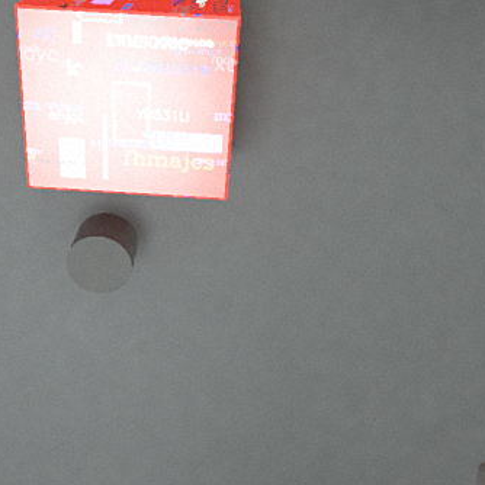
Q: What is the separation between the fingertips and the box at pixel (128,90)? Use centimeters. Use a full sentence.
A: Distance from the claw tips to the box at pixel (128,90) is estimated at 12 centimeters.
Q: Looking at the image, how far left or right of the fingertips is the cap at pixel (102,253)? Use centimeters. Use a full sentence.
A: With respect to the gripper tips, the lateral displacement of the cap at pixel (102,253) is 2 centimeters left.
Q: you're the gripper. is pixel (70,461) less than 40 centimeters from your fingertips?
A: Yes.
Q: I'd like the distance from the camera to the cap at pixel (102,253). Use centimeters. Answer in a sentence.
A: The camera's distance to the cap at pixel (102,253) comes out to 23 centimeters.
